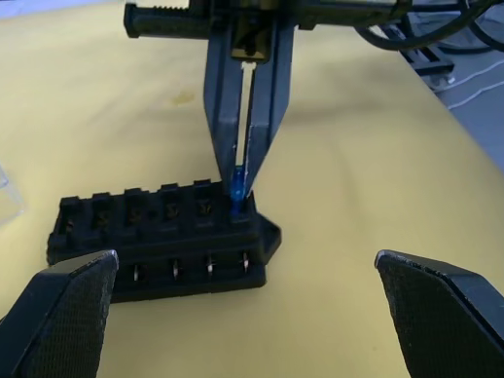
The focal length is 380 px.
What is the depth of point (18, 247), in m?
0.195
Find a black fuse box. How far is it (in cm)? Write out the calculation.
Location: (182, 243)
Opposite edges: (47, 253), (280, 229)
Size in pixels = sqrt((280 - 47)^2 + (253 - 229)^2) = 234 px
Actual size: about 10.0 cm
Depth = focal length * actual size / size in pixels = 380 * 10.0 / 234 = 16.2 cm
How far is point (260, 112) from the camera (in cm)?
14.9
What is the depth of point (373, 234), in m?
0.178
